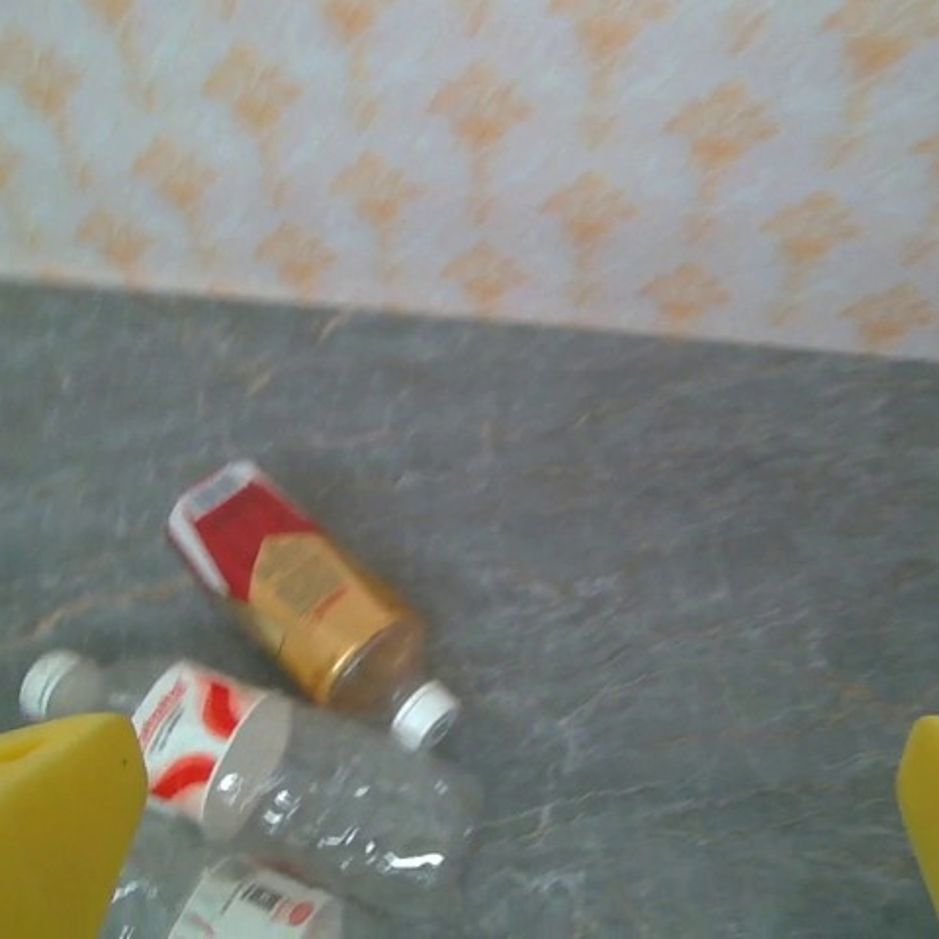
Prompt: Which answer, right or left, is the true side of the gripper where the white label located at x=243, y=900 sits in the camera view?
Response: left

Prompt: If only the right half of the picture were blacked out, would the white label located at x=243, y=900 be mostly blacked out too?
Response: no

